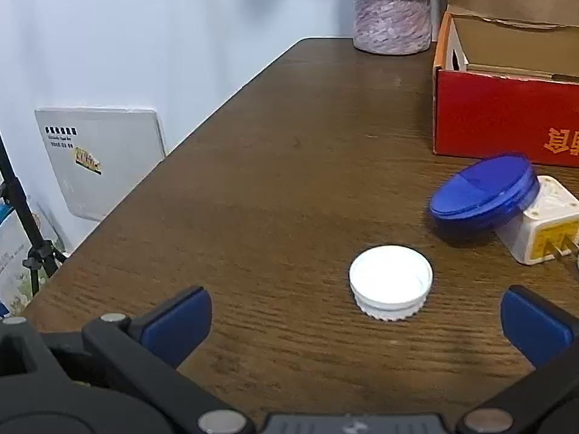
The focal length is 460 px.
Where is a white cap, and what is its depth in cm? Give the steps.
Pixel: (391, 280)
Edges: (349, 283), (432, 283)
Size in the image = 432 - 349 = 83 px
Actual size: about 4.0 cm
Depth = focal length * actual size / size in the image = 460 * 4.0 / 83 = 22.2 cm
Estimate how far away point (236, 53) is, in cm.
76.5
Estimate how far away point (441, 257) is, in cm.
25.4
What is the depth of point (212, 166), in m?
0.352
